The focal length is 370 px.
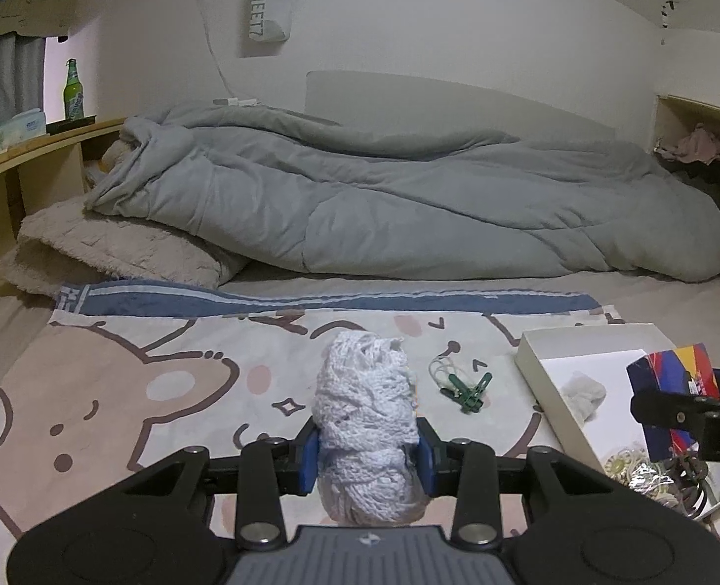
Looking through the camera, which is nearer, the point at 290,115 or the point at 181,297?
the point at 181,297

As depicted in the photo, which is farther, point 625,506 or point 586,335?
point 586,335

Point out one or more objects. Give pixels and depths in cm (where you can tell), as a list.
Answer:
- cartoon-print sheet (147, 384): 38.7 cm
- white cord (433, 371)
- white open box (533, 369): 40.8 cm
- grey duvet (394, 201): 70.1 cm

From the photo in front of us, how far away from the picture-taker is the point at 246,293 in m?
0.631

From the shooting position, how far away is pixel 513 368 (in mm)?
452

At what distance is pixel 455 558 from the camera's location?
4.9cm

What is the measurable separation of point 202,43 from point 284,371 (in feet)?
3.478

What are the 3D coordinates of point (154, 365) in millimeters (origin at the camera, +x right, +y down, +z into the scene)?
(-262, 86, 412)

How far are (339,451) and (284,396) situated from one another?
295 mm

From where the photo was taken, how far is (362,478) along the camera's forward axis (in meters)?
0.113

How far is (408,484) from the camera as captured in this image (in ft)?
0.369

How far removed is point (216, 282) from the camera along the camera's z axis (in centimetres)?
60.9

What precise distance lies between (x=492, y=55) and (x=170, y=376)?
49.09 inches

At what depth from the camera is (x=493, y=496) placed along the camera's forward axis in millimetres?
68

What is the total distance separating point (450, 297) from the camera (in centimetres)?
59.4

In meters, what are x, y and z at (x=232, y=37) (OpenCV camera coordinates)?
(-0.384, -0.789, 0.881)

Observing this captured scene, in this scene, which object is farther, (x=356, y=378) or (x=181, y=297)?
(x=181, y=297)

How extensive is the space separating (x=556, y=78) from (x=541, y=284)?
0.890m
